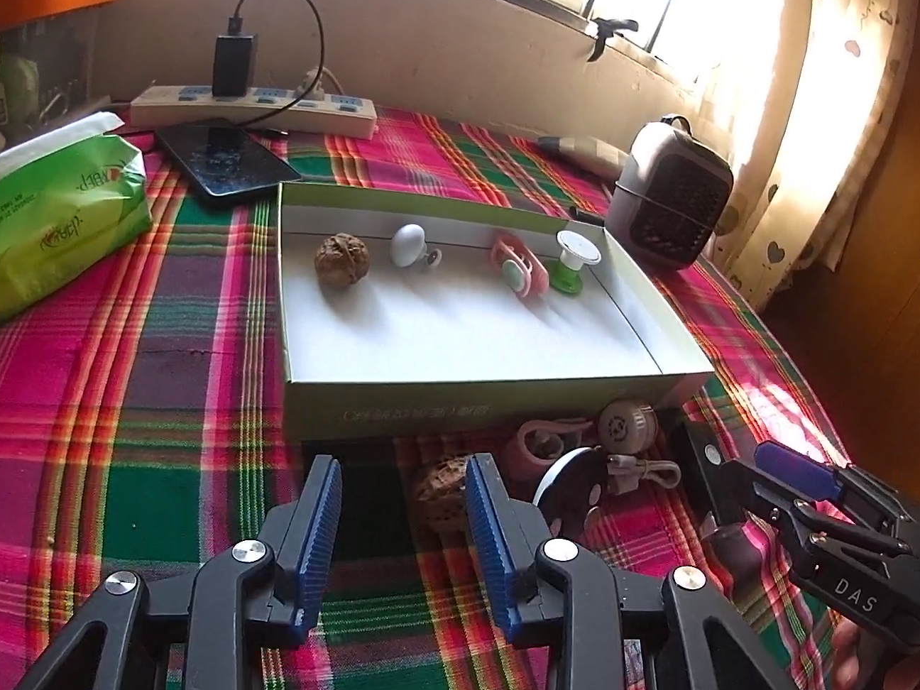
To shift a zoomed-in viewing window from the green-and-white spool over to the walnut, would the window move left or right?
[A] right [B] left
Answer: B
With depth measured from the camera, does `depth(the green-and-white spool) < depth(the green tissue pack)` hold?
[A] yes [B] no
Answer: B
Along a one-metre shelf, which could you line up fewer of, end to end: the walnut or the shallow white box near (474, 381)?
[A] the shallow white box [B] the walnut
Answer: A
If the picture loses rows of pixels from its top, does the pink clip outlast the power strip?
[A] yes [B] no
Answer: A
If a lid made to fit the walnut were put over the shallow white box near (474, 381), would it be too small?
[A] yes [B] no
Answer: A
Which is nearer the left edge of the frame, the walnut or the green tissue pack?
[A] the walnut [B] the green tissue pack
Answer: B
